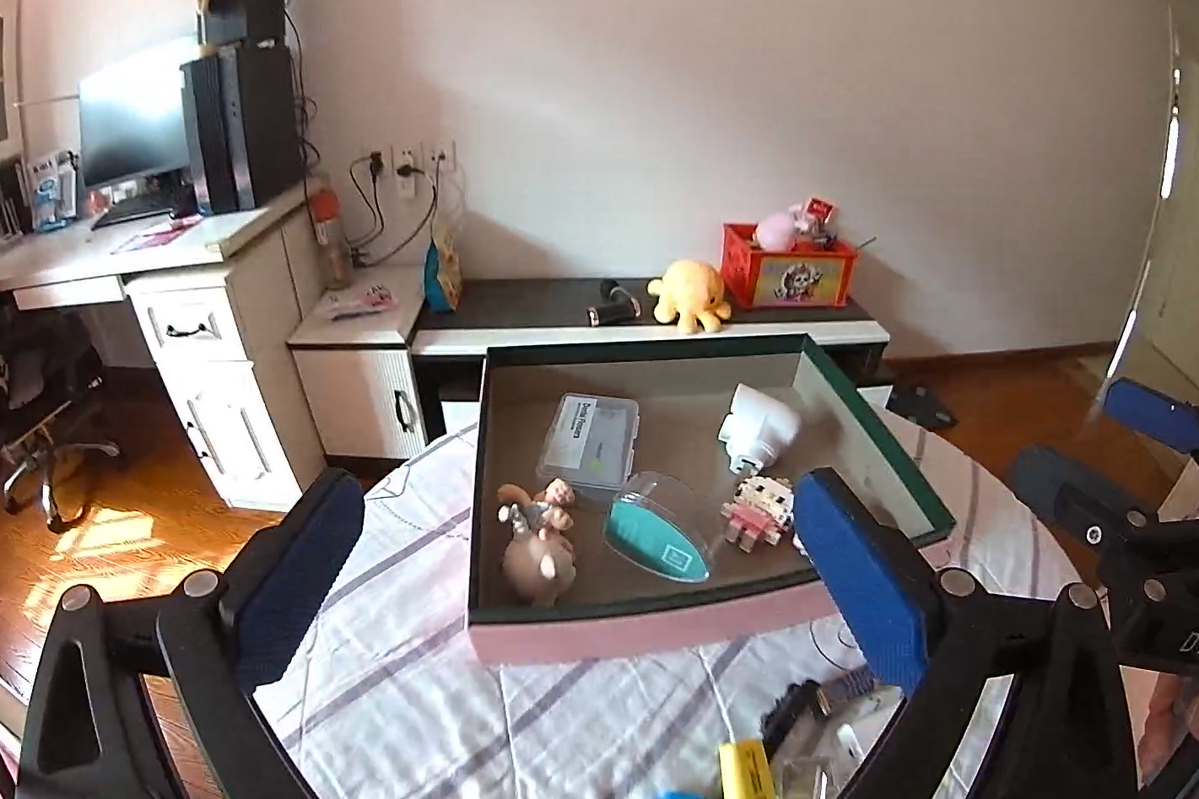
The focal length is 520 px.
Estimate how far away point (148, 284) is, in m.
0.80
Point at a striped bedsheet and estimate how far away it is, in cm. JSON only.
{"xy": [434, 737], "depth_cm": 18.7}
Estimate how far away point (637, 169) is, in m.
1.33
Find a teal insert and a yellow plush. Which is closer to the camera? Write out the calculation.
Teal insert: pixel (658, 531), depth ≈ 26.7 cm
Yellow plush: pixel (688, 294), depth ≈ 118.0 cm
Comparison: 26.7 < 118.0
Answer: teal insert
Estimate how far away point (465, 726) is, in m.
0.20
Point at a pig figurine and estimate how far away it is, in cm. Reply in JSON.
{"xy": [540, 539], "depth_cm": 26.1}
